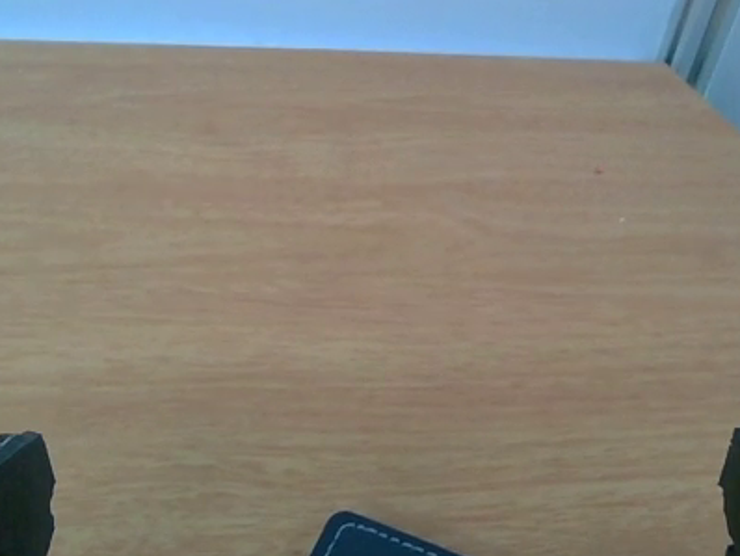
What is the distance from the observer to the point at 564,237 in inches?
12.41

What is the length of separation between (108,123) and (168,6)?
128 mm

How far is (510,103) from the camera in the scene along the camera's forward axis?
1.356 feet

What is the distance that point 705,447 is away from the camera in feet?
0.766

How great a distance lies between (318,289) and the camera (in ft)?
0.899

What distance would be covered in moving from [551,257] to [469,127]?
0.112 meters

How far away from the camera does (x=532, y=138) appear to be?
38.3cm

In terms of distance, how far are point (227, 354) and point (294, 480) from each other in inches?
2.09

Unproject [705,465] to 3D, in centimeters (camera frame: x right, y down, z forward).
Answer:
(10.4, 5.8, 22.8)

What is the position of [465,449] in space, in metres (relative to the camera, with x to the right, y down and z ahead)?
(0.029, 0.051, 0.224)

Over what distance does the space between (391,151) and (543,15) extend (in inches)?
7.80

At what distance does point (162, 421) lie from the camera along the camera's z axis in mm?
222

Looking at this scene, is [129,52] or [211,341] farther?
[129,52]

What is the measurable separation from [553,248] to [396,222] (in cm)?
6.7

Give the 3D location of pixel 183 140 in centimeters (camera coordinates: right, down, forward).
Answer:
(-8.9, -6.6, 34.7)

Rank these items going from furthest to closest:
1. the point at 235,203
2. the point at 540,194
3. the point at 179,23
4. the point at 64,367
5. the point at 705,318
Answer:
the point at 179,23
the point at 540,194
the point at 235,203
the point at 705,318
the point at 64,367

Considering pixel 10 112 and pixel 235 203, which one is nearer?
pixel 235 203

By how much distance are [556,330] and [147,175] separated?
18.6cm

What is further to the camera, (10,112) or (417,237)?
(10,112)

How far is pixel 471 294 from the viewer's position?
0.280m

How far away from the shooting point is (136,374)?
235mm

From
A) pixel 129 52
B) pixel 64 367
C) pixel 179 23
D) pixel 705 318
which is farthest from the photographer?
pixel 179 23

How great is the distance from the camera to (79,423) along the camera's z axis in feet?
0.717
